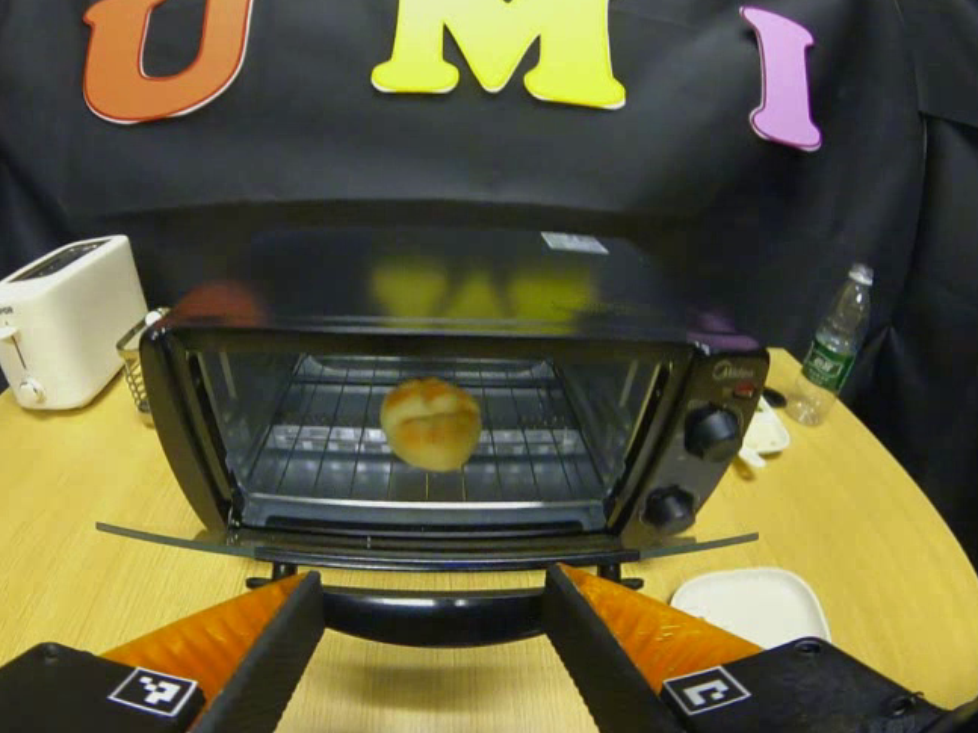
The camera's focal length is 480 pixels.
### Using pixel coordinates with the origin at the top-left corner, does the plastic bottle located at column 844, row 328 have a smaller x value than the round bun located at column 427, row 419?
No.

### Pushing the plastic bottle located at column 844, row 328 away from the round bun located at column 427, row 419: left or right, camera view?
Right.

